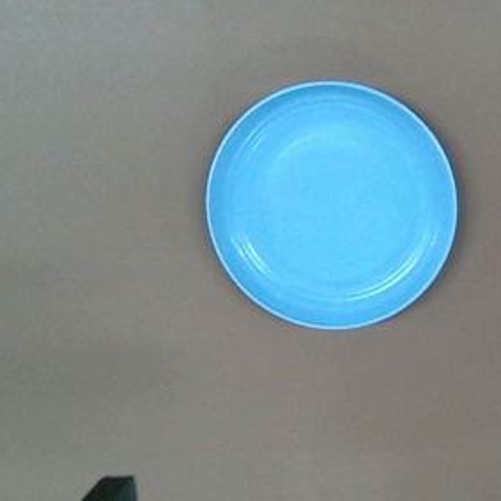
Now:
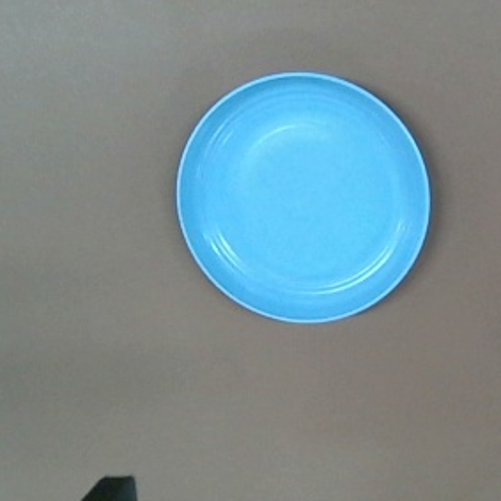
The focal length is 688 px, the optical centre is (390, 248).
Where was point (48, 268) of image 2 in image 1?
[72, 264]
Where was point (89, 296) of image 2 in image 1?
[111, 294]
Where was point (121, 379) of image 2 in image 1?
[139, 378]
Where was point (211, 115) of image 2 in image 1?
[245, 120]
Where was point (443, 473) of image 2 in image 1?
[455, 484]
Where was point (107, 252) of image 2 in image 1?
[132, 251]
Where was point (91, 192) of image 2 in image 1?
[119, 190]
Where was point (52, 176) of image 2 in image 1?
[81, 173]
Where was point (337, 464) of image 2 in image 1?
[350, 471]
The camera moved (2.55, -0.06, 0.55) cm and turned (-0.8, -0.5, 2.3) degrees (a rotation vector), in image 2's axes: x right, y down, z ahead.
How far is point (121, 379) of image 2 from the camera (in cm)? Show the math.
In image 1: (139, 378)
Lens distortion: small
With the camera's turn undone = (139, 378) rotated by (0.8, 0.5, -2.3) degrees = (152, 377)
Disparity in x = 152 - 121 = 31 px
Pixels from centre = 152 - 390 = -238 px
Depth = (focal length * move right - pixels from centre * move ahead) / disparity = (688 * 2.55 - (-238) * 0.55) / 31 = (1754.4 - (-130.9)) / 31 = 1885.3 / 31 = 60.8 cm
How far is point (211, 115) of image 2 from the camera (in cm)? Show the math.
In image 1: (245, 120)
Lens distortion: small
With the camera's turn undone = (245, 120) rotated by (0.8, 0.5, -2.3) degrees = (246, 116)
Disparity in x = 246 - 211 = 35 px
Pixels from centre = 246 - 390 = -144 px
Depth = (focal length * move right - pixels from centre * move ahead) / disparity = (688 * 2.55 - (-144) * 0.55) / 35 = (1754.4 - (-79.2)) / 35 = 1833.6 / 35 = 52.4 cm
